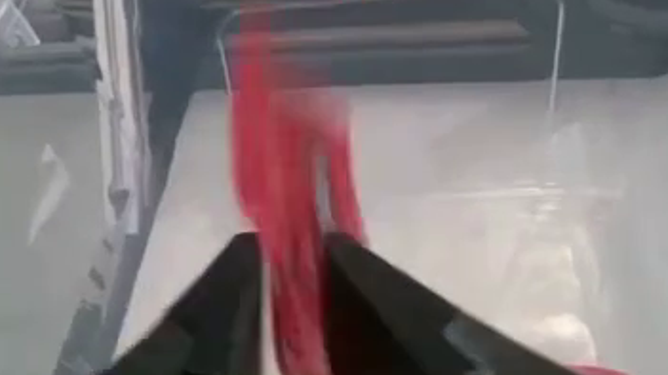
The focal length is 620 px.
measured distance the surface at [117, 311] to the surface at [526, 370]: 9.8 inches
lens-to-surface at [556, 136] distance: 12.8 inches
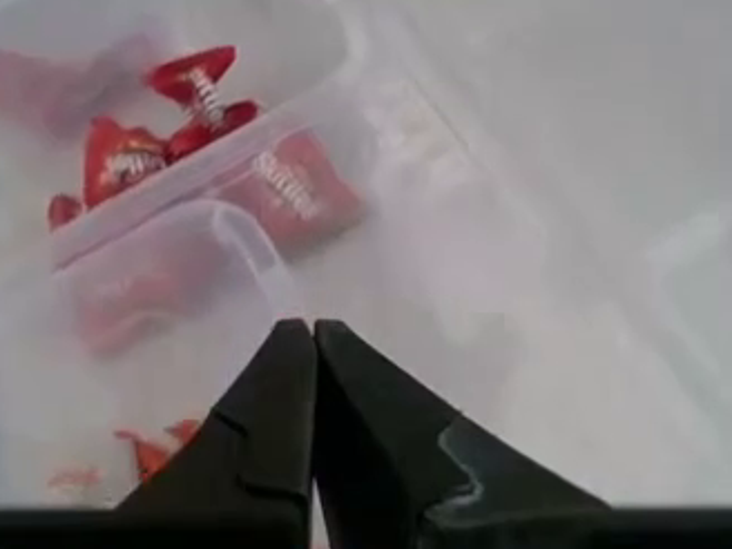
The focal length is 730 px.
measured distance the surface at [434, 487] to the surface at [230, 50]: 16.4 inches
lens-to-surface at [708, 257] distance: 16.3 inches
